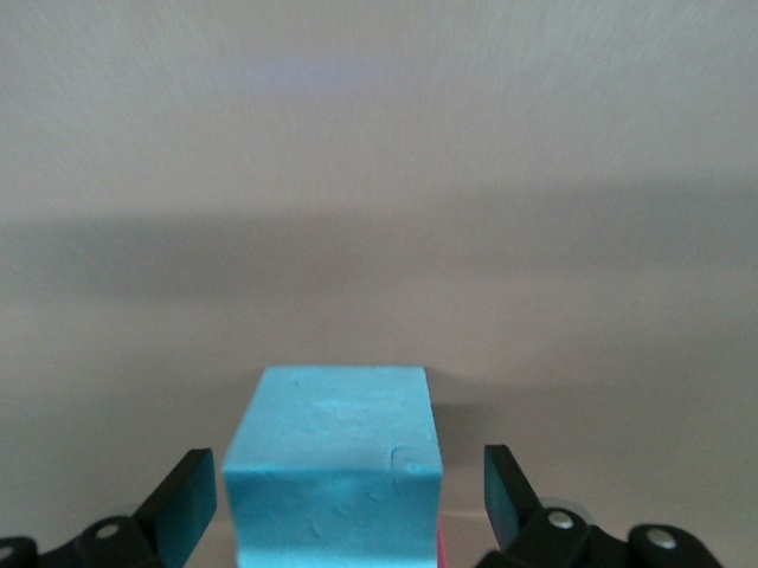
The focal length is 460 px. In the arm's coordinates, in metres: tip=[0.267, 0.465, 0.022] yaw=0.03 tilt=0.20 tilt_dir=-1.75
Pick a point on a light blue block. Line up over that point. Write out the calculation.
Light blue block: pixel (333, 472)
Spot straight below the gripper: (351, 452)
Offset right in the picture: about -0.001 m
Offset up in the picture: about 0.017 m (as if seen from straight overhead; perspective puts the point's pixel below the landing spot)
Picture right, in the arm's axes = (cos(yaw), sin(yaw)) = (cos(0.03), sin(0.03)) = (1.000, 0.030)
Picture up, in the arm's axes = (-sin(yaw), cos(yaw)) = (-0.030, 1.000)
Move = offset right * picture right + offset up * picture up = -0.001 * (1.000, 0.030) + 0.017 * (-0.030, 1.000) = (-0.002, 0.017) m
Goal = tip + move = (0.267, 0.465) + (-0.002, 0.017) = (0.265, 0.482) m
Length of the move = sqrt((-0.002)^2 + 0.017^2) = 0.017 m
Lined up already (within 0.02 m)? 0.017 < 0.02, so yes
